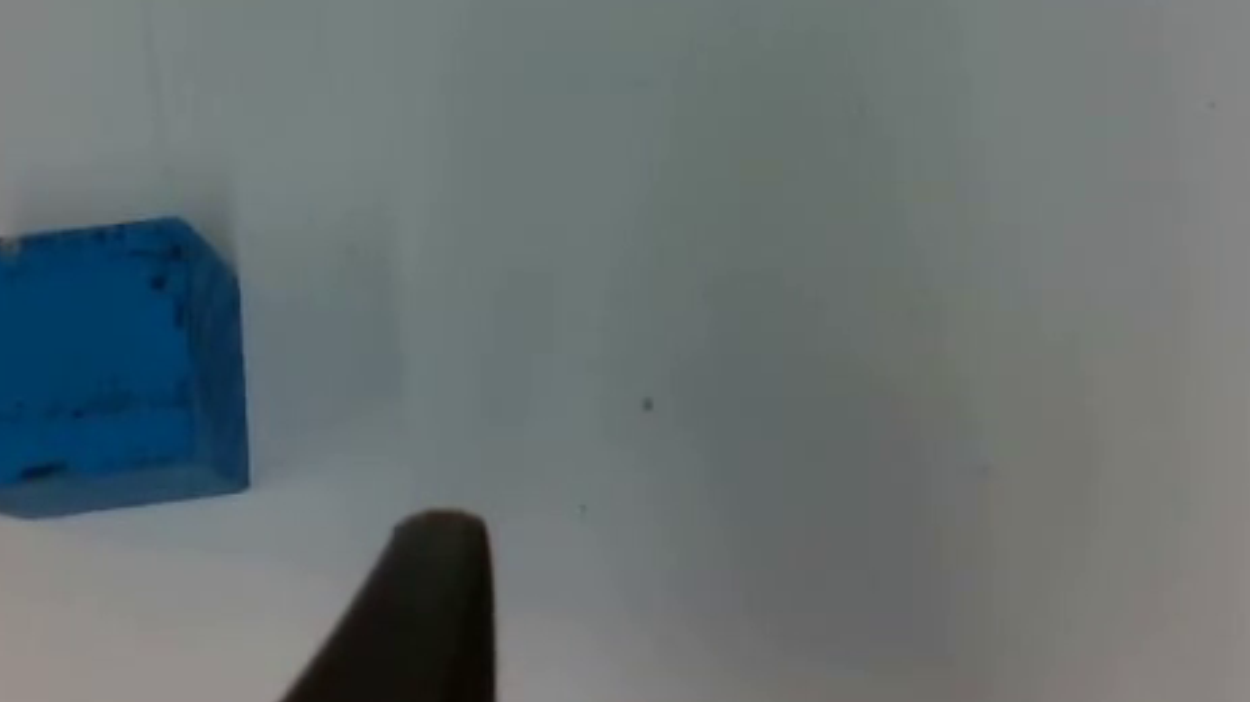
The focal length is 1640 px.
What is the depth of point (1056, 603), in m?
0.35
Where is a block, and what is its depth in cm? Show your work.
Pixel: (90, 365)
Endpoints: (74, 228), (96, 511)
Span in pixels = sqrt((96 - 74)^2 + (511 - 228)^2) = 284 px
Physical span ≈ 6.0 cm
Depth = focal length * physical span / span in pixels = 1640 * 6.0 / 284 = 34.6 cm
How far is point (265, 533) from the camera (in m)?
0.36
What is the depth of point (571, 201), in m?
0.38
